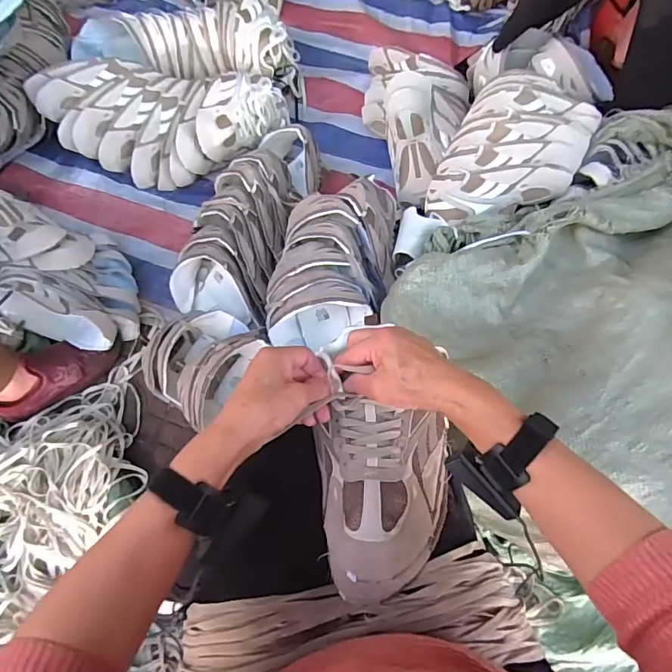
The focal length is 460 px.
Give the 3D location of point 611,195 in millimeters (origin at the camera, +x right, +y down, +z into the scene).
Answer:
(444, -226, 742)

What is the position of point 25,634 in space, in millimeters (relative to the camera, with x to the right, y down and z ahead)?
(-190, 183, 282)

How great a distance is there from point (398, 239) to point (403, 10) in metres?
0.675

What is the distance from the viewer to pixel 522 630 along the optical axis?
42.6 centimetres

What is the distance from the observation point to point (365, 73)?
42.20 inches

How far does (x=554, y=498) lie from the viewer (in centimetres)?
33.8

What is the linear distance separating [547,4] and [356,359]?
2.636ft

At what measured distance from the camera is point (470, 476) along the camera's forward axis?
40.5 centimetres

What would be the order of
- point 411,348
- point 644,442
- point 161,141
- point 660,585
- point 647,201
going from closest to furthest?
1. point 660,585
2. point 411,348
3. point 644,442
4. point 647,201
5. point 161,141

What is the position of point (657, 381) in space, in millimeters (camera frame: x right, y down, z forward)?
(401, 56, 575)

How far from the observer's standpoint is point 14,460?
76.3cm

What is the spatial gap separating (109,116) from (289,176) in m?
0.357

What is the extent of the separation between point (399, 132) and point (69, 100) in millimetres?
631

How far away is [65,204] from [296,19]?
673mm

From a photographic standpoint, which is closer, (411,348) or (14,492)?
(411,348)

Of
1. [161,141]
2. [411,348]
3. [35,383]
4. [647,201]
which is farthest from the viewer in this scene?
[161,141]

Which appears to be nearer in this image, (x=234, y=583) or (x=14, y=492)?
(x=234, y=583)

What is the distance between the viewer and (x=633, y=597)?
300 millimetres

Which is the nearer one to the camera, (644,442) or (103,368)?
(644,442)

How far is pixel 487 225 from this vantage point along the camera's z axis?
0.739m

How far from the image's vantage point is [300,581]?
1.590 feet

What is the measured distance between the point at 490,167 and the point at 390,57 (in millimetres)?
400

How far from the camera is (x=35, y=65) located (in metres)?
0.918
